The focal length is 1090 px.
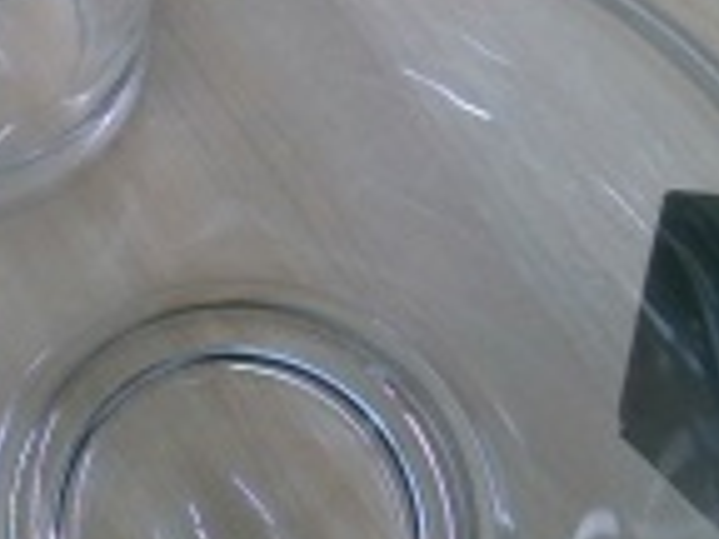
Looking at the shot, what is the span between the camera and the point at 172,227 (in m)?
0.162

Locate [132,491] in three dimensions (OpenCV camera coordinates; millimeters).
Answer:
(-30, 30, 144)

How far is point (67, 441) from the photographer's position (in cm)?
14.5

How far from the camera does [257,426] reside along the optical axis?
15.4 cm

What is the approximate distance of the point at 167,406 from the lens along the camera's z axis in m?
0.152

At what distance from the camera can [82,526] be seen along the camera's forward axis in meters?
0.139

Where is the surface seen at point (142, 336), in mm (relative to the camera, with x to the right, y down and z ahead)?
(-31, 10, 155)

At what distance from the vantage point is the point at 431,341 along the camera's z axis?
0.524 ft

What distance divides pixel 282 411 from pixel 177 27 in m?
0.062

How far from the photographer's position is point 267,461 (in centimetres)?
15.2

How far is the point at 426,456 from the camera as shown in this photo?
15.1 centimetres

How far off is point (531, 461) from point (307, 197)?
4.8 cm

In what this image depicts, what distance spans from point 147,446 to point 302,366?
0.025 meters

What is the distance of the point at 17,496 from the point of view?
0.462 feet

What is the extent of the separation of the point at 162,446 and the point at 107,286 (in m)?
0.025

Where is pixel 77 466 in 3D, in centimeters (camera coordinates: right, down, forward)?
(-3.8, 2.7, 14.4)

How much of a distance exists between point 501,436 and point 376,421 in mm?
16
